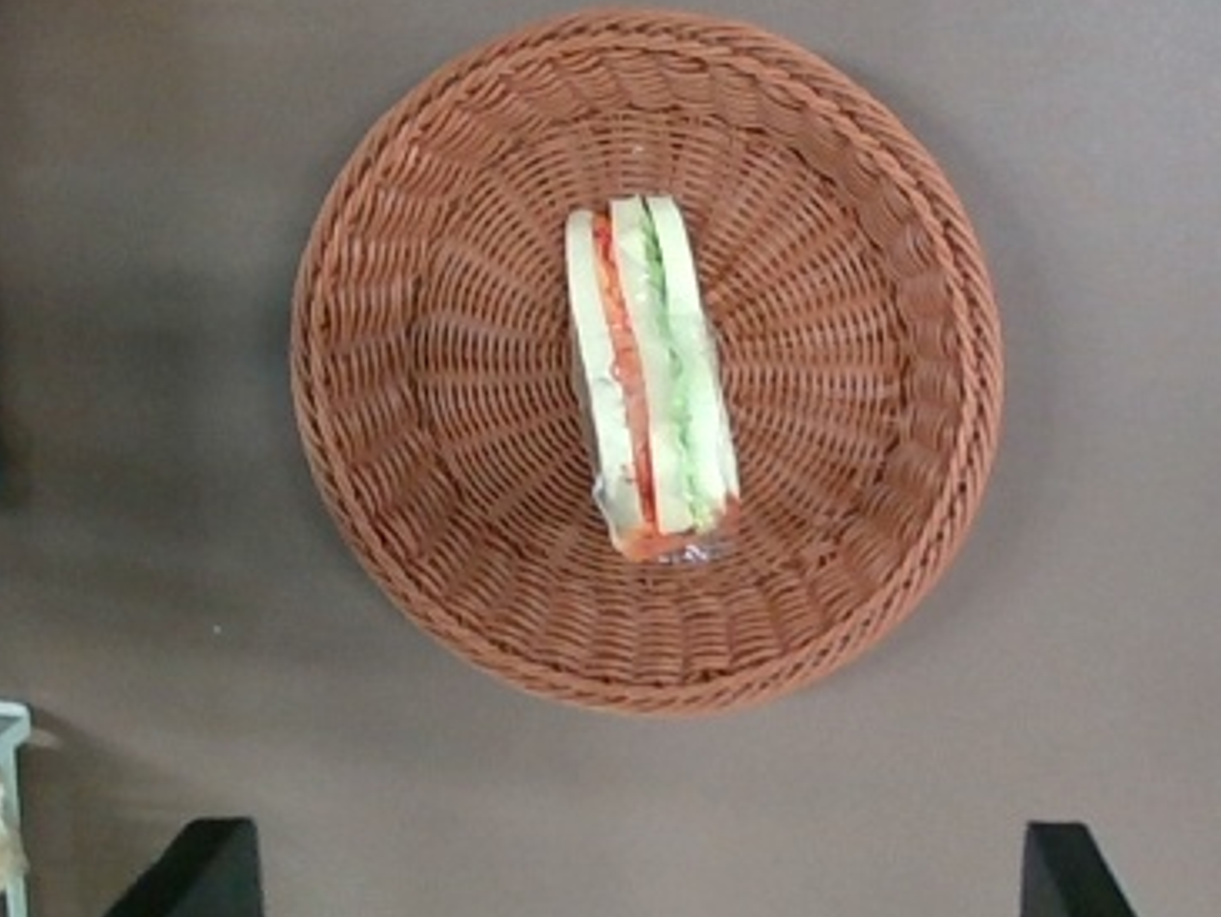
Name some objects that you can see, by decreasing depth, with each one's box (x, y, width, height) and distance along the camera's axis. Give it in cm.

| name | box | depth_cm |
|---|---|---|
| round brown wicker basket | [291, 10, 713, 703] | 55.4 |
| wrapped sandwich | [565, 194, 174, 368] | 48.2 |

